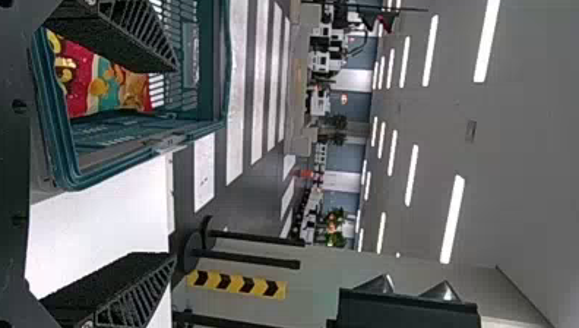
**For the log: distance between the point at (448, 180) and the point at (73, 211)? Report lengths in feet. A rough figure will do. Tell me briefly.**
My estimate is 15 feet.

**For the log: distance between the point at (230, 131) and the point at (274, 30)? Report lengths in feet. A rough figure will do. Tell me briefly.**
My estimate is 7 feet.

**For the log: distance between the point at (236, 85) and the point at (294, 114)? Report lengths in feet. A rough figure will do. Tell me briefly.**
My estimate is 12 feet.

**Depth to the point at (230, 131), please. Report lengths in feet. A rough figure will do. Tell me briefly.**
Around 11 feet.

**What's the z-distance of the point at (448, 180) from the camera? Report lengths in feet. A rough figure will do. Tell me briefly.**
Roughly 14 feet.

